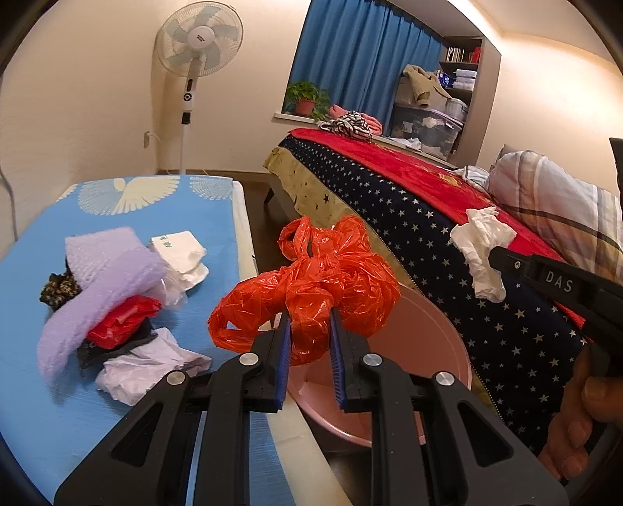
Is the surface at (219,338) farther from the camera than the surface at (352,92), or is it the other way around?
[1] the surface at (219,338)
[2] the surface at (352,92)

[2]

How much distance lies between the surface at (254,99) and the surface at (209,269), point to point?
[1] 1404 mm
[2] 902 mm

[1]

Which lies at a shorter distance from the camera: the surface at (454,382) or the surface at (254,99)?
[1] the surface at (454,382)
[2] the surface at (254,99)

[1]

